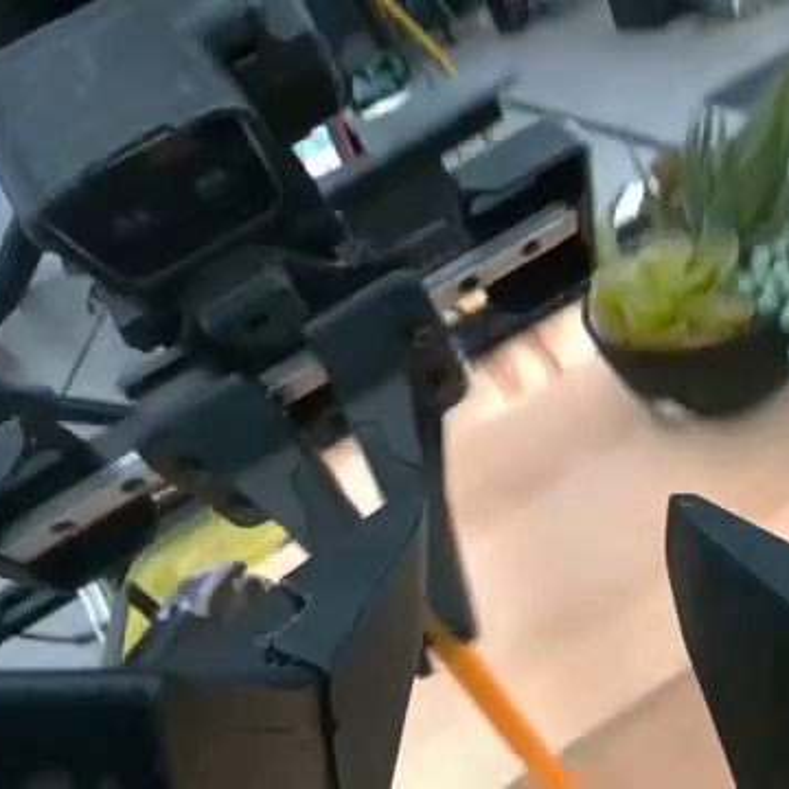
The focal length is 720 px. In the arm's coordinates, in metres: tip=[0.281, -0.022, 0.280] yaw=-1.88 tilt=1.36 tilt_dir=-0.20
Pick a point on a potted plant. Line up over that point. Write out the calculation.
Potted plant: at (728, 305)
Going straight down, the gripper lands: below the image
Gap right in the image ~ 0.055 m
Gap up in the image ~ 0.183 m
Image right, in the arm's axes = (cos(yaw), sin(yaw)) = (cos(-1.88), sin(-1.88)) = (-0.304, -0.953)
Image up, in the arm's axes = (-sin(yaw), cos(yaw)) = (0.953, -0.304)
Move = gap right * image right + gap up * image up = 0.055 * (-0.304, -0.953) + 0.183 * (0.953, -0.304) = (0.158, -0.108) m
New position = tip + move = (0.281, -0.022) + (0.158, -0.108) = (0.439, -0.130) m
Distance to move = sqrt(0.158**2 + (-0.108)**2) = 0.191 m
Lined up before moving (within 0.02 m)? 0.191 >= 0.02, so no
